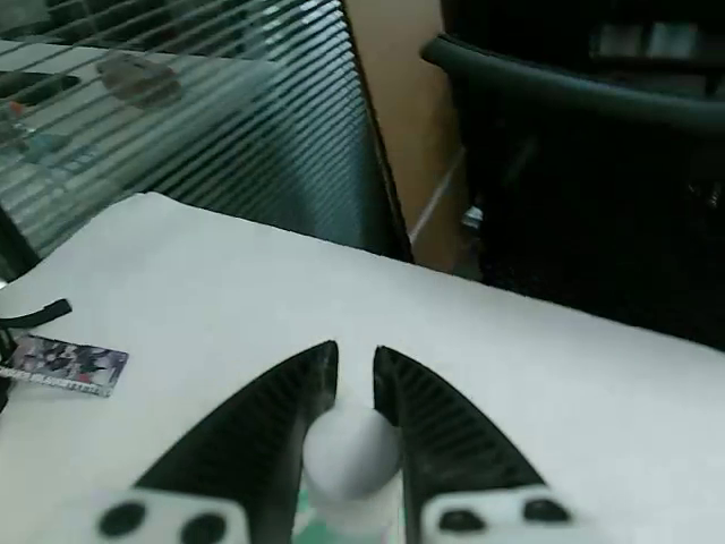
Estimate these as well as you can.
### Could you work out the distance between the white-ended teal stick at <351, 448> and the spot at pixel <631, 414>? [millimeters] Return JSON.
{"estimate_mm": 361}

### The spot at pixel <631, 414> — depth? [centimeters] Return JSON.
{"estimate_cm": 40.4}

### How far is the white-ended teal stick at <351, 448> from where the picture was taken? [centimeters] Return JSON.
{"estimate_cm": 11.8}

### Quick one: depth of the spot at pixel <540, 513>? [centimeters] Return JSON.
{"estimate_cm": 7.4}

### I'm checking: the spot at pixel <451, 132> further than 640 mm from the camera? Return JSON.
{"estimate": true}

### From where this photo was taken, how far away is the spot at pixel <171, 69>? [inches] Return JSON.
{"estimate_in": 29.5}

